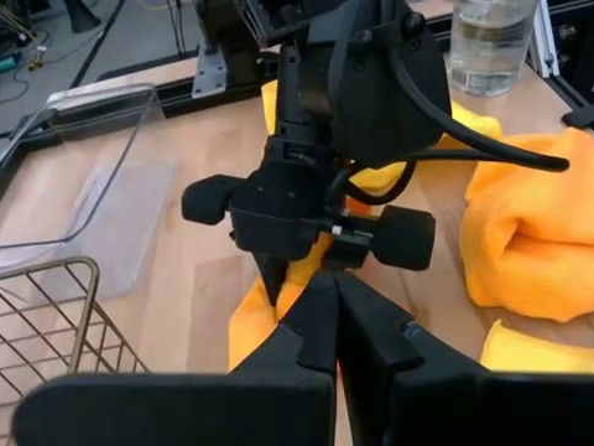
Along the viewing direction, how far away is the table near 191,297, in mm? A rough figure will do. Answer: About 386 mm
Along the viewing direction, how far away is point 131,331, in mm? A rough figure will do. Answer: About 374 mm
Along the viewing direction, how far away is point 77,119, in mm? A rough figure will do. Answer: About 638 mm
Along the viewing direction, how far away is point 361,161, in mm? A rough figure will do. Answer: About 203 mm
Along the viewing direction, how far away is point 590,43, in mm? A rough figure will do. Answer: About 576 mm
